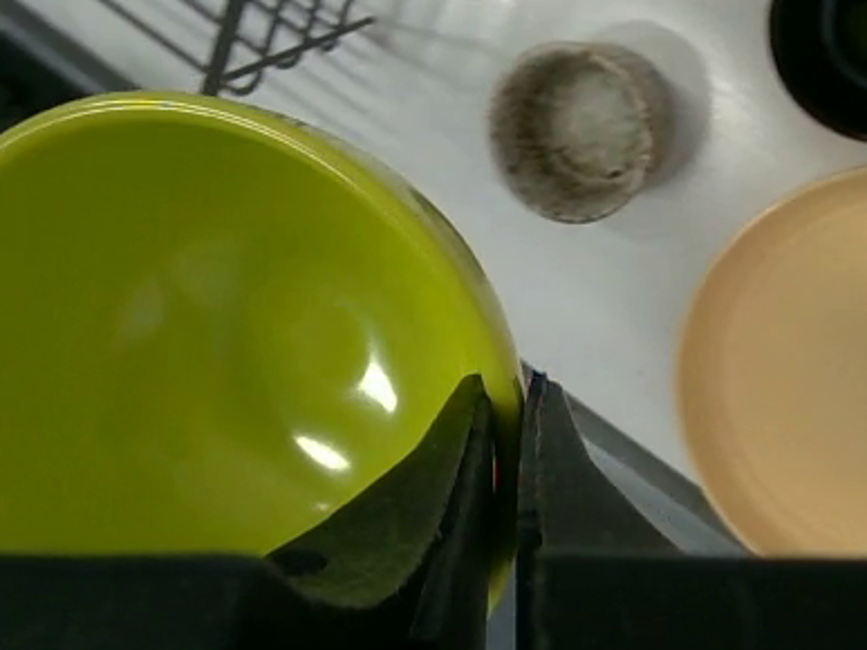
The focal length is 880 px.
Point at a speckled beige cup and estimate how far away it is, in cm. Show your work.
Position in the image: (579, 108)
Opposite edges: (491, 133), (666, 133)
Size in the image = 666 - 491 = 175 px
Real size ≈ 7.3 cm
Depth = focal length · real size / size in the image = 880 · 7.3 / 175 = 36.7 cm
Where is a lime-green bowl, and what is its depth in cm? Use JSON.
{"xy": [184, 321], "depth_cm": 18.3}
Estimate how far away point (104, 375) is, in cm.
17.7
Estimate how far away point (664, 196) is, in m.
0.382
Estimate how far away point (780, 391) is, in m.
0.382
